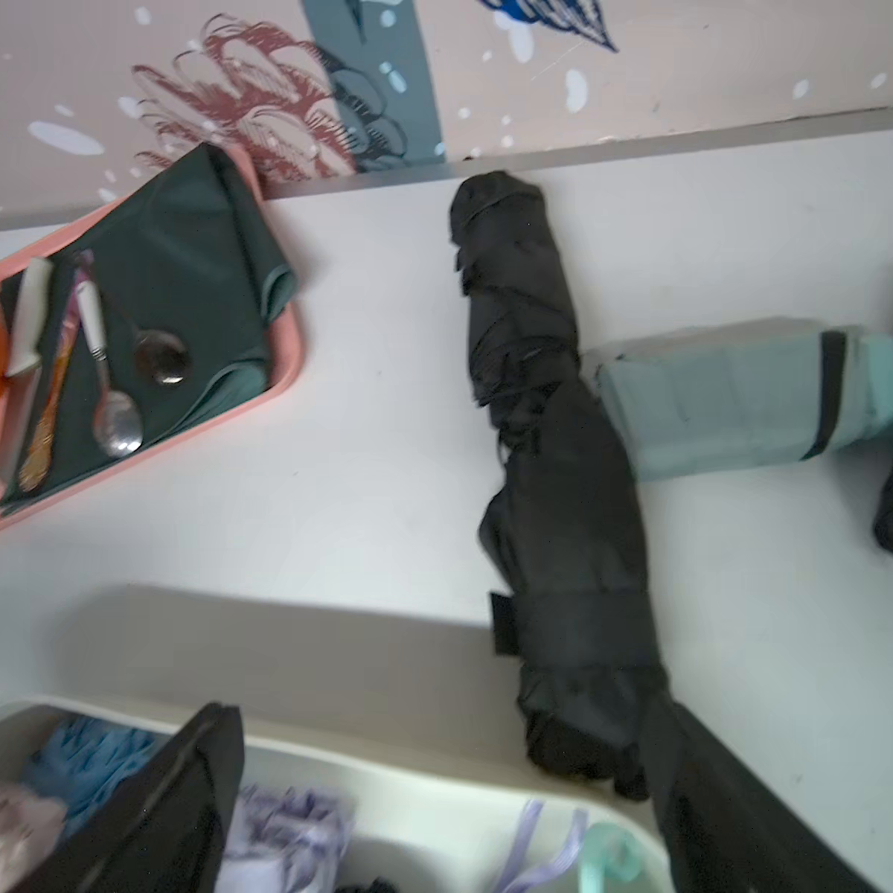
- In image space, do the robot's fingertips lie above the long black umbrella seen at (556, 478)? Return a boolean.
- false
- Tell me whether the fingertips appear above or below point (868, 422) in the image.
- below
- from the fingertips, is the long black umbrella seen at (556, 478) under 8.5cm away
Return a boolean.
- false
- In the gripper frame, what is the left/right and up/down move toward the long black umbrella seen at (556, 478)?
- right 5.8cm, down 3.9cm
